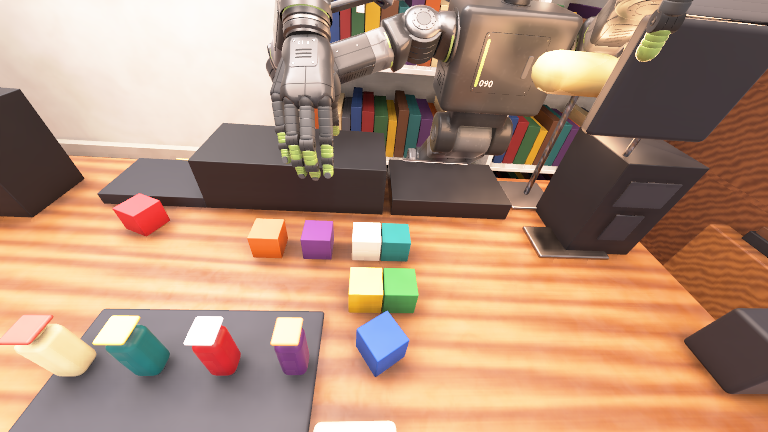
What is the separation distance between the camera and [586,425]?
408 millimetres

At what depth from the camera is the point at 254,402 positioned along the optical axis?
387mm

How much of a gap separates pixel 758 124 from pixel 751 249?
0.58 m

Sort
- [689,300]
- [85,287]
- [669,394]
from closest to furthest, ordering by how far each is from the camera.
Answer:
1. [669,394]
2. [85,287]
3. [689,300]

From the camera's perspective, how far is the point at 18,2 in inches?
62.94

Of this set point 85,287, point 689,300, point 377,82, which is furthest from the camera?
point 377,82

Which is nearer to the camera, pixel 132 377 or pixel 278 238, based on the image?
pixel 132 377

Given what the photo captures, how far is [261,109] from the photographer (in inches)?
80.16

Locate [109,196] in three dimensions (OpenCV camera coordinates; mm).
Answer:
(-625, -44, 650)

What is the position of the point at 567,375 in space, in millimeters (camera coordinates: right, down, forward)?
(294, 256, 458)

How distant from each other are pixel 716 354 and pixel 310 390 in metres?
0.65

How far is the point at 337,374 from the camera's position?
431 millimetres

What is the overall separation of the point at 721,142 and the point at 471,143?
1527 millimetres

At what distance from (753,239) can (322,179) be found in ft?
6.34

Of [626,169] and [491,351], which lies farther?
[626,169]

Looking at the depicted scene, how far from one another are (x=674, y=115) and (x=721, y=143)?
62.78 inches

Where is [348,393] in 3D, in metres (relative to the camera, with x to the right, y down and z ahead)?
(-0.051, 0.257, 0.414)

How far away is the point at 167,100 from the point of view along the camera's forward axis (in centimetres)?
197.4

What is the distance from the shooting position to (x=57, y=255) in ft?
1.80

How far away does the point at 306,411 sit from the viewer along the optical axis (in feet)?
1.26

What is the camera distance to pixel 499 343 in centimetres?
48.9

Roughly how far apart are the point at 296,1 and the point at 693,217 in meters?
2.18

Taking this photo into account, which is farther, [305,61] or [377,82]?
[377,82]
